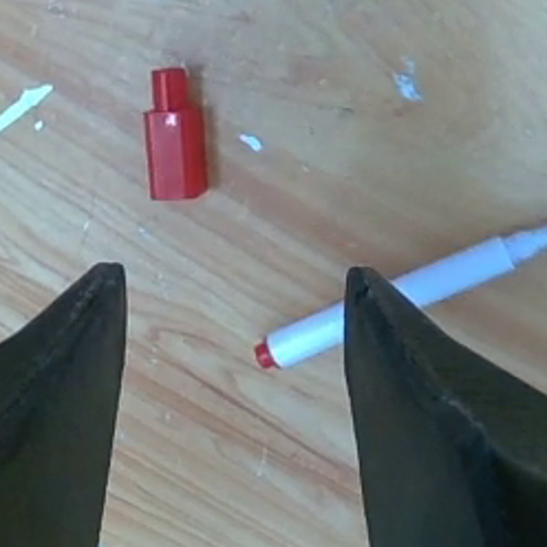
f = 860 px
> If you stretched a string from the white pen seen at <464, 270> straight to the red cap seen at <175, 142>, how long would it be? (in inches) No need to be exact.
roughly 3 inches
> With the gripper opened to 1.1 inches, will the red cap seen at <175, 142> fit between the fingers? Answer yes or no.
yes
